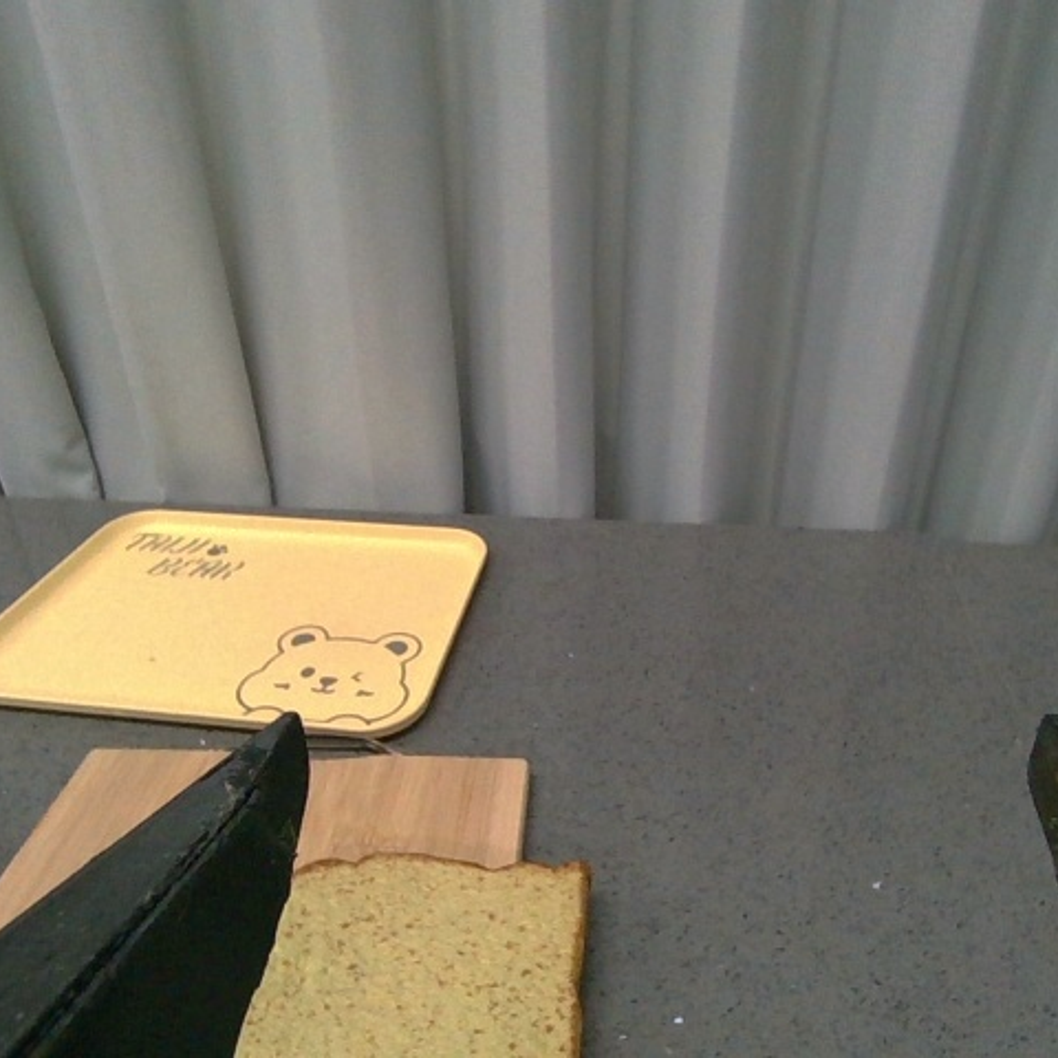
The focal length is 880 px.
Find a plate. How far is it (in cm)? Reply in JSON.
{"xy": [188, 616], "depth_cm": 59.9}
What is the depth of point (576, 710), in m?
0.518
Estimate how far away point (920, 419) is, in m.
0.688
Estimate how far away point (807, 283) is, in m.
0.659
